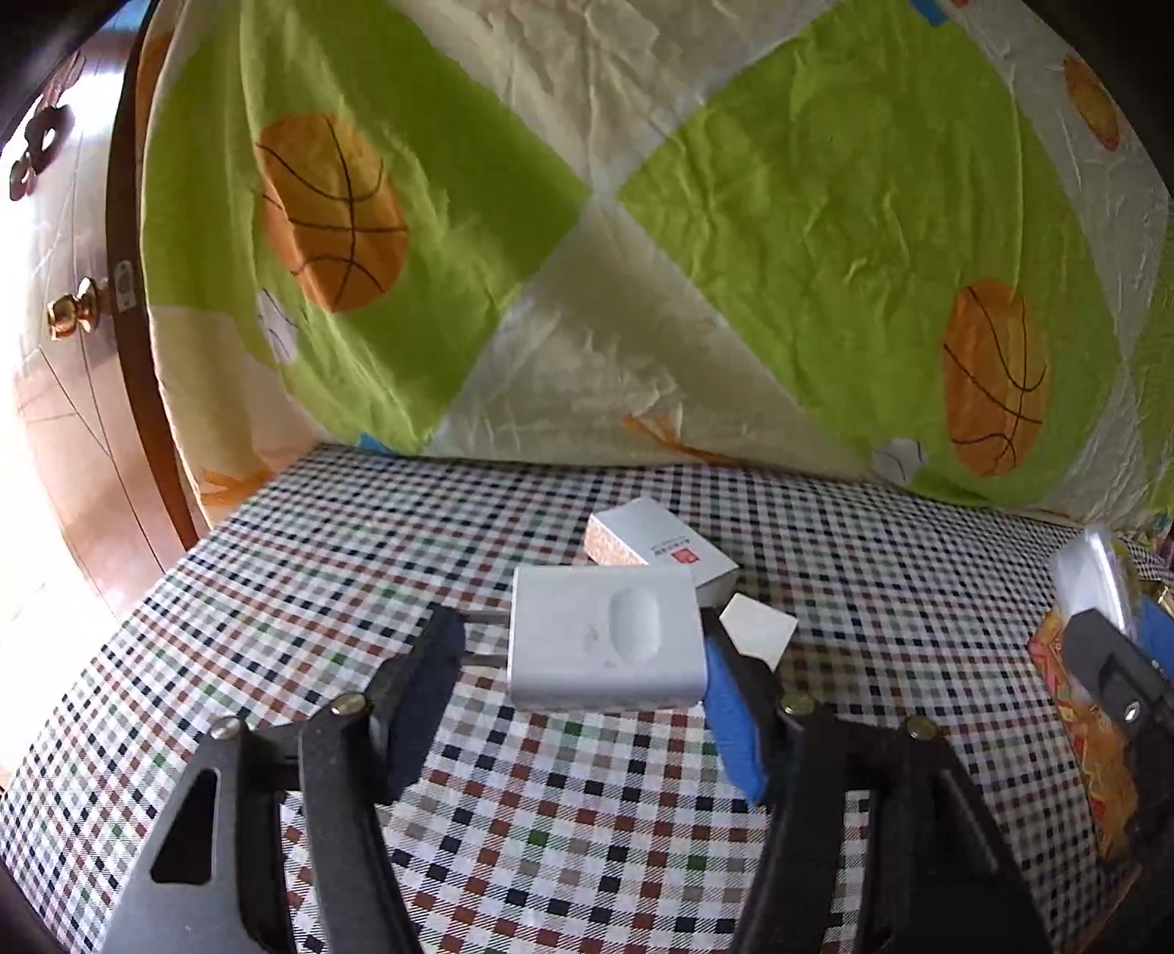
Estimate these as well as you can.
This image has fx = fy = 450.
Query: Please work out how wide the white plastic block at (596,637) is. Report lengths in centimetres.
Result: 4.6 centimetres wide.
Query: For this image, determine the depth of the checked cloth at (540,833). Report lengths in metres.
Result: 0.124 metres or so.
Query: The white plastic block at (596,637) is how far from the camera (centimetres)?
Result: Somewhere near 10.2 centimetres.
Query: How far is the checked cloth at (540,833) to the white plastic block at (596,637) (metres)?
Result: Best guess: 0.086 metres.
